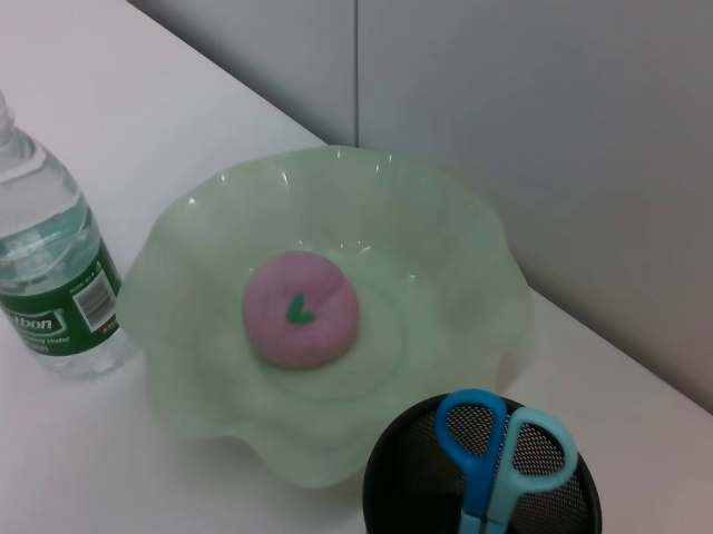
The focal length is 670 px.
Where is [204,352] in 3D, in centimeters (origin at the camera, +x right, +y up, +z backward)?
(-8.9, -4.7, -37.6)

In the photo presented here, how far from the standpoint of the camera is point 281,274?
1.211 feet

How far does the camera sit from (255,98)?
555mm

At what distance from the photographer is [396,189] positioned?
16.69 inches

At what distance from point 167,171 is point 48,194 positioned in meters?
0.20

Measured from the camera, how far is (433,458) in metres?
0.28

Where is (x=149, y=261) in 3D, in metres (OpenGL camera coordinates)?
(-0.117, 0.004, -0.370)

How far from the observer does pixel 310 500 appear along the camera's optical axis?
0.34 meters

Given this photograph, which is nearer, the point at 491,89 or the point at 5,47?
the point at 491,89

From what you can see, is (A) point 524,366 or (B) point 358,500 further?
(A) point 524,366

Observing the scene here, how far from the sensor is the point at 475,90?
385mm

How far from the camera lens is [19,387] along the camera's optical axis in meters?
0.38

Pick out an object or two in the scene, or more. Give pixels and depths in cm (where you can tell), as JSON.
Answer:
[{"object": "plate", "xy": [446, 223], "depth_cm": 40.9}, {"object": "scissors", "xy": [496, 439]}, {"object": "bottle", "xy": [45, 279], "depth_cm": 31.8}]

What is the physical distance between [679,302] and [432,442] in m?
0.17

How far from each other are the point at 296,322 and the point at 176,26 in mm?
404

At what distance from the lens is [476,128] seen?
1.314ft

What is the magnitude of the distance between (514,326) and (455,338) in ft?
0.14

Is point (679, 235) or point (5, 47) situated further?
point (5, 47)
